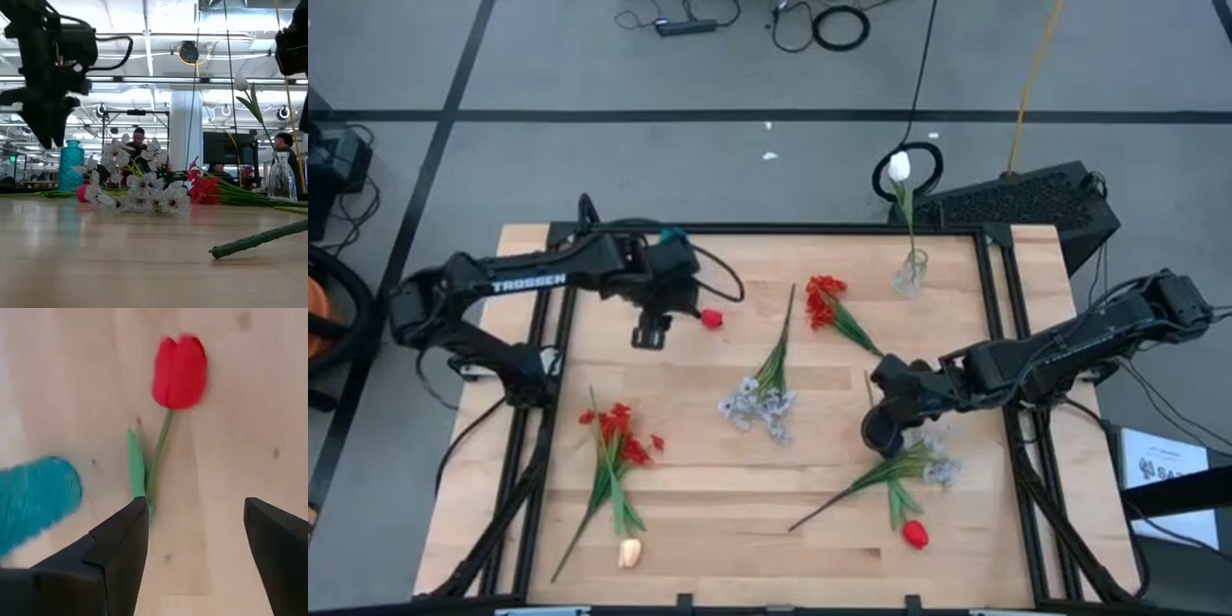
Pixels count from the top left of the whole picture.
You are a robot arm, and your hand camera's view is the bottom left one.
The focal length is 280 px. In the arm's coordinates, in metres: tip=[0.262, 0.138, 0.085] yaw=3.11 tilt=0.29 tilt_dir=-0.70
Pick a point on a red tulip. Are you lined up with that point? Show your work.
Red tulip: at (180, 371)
Going straight down, the gripper lands at: (219, 470)
Gap right in the image ≈ -0.023 m
Gap up in the image ≈ 0.064 m
Image right, in the arm's axes = (cos(yaw), sin(yaw)) = (cos(3.11), sin(3.11)) = (-1.000, 0.032)
Image up, in the arm's axes = (-sin(yaw), cos(yaw)) = (-0.032, -1.000)
Move = gap right × image right + gap up × image up = -0.023 × (-1.000, 0.032) + 0.064 × (-0.032, -1.000) = (0.021, -0.065) m
Goal = tip + move = (0.262, 0.138) + (0.021, -0.065) = (0.283, 0.073) m
Length of the move = √(0.021² + (-0.065)²) = 0.068 m
Lined up (within 0.02 m)? 0.068 ≥ 0.02, so no
